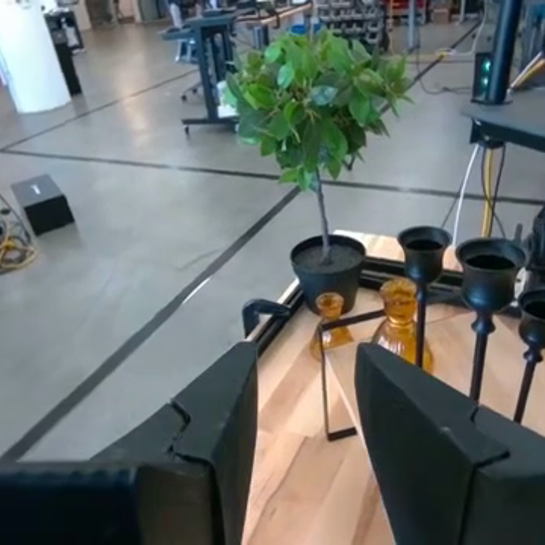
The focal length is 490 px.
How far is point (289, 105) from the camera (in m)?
0.574
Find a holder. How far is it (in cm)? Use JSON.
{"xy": [492, 258], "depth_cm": 24.2}
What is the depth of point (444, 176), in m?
3.276
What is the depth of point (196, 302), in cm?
239.7
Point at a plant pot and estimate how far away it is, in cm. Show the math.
Position in the image: (335, 277)
Edges: (294, 271), (360, 274)
Size in pixels = √((360 − 294)² + (274 − 271)²) = 66 px
Actual size ≈ 10.2 cm
Distance from the camera = focal length × actual size / size in pixels = 490 × 10.2 / 66 = 75.7 cm
